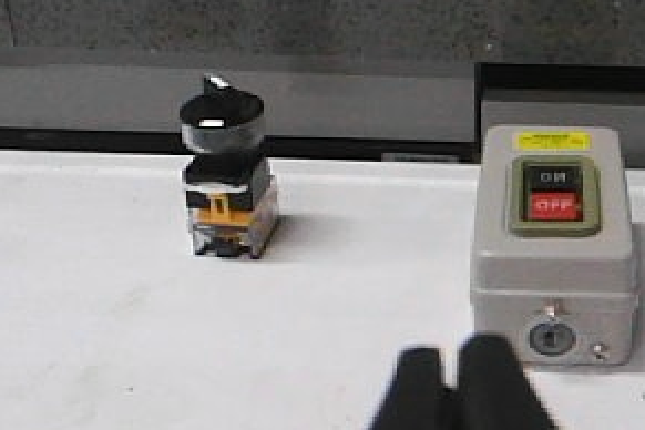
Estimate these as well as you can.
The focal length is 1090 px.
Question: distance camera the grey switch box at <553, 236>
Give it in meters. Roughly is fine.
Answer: The camera is 0.39 meters from the grey switch box at <553, 236>.

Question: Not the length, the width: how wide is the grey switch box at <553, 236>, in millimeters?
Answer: I'd put it at 56 millimeters.

